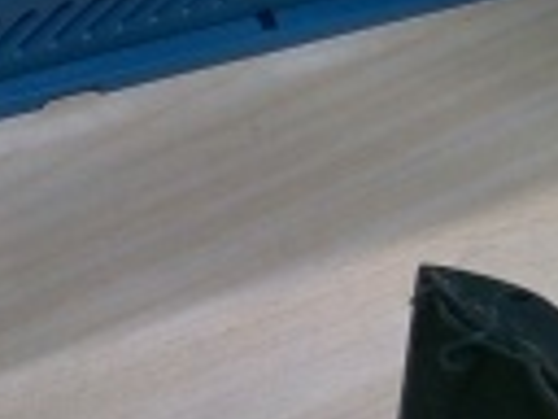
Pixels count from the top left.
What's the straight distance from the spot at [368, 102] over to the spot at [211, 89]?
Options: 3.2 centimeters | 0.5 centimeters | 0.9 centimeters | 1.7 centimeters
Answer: 3.2 centimeters
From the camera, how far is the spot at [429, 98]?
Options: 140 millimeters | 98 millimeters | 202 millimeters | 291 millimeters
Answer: 202 millimeters
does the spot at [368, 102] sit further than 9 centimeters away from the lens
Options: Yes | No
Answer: Yes
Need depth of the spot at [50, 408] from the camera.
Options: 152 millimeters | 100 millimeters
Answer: 152 millimeters
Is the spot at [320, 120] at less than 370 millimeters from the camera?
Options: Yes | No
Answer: Yes
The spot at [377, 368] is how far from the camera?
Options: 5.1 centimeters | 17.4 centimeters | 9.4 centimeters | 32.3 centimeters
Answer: 17.4 centimeters
